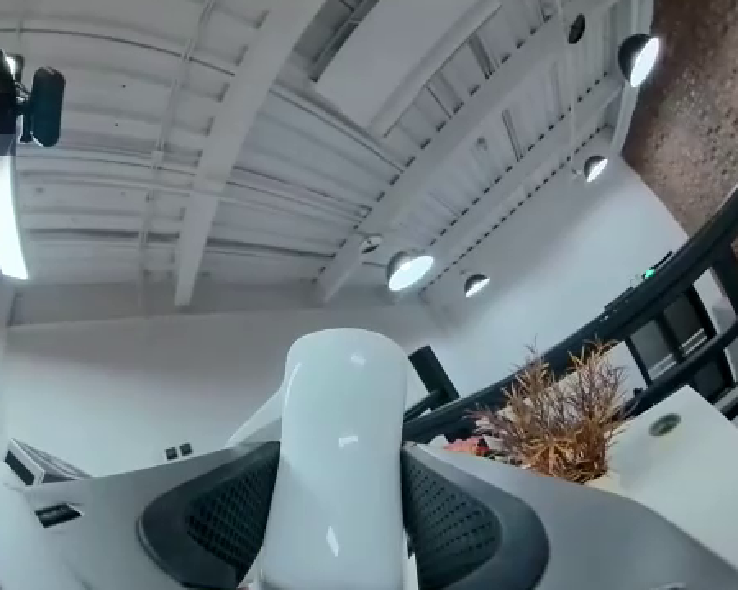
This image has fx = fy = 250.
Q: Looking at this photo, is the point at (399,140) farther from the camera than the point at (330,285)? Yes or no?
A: no
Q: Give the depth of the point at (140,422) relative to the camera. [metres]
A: I'd say 1.56 meters.
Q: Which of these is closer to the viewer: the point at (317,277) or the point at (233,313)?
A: Pretty sure it's the point at (233,313).
